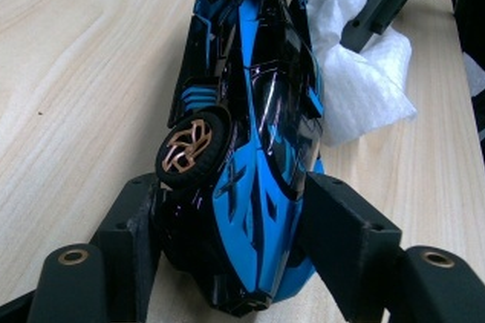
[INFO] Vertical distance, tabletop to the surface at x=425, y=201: 0.000 metres
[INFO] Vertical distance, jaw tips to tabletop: 0.020 metres
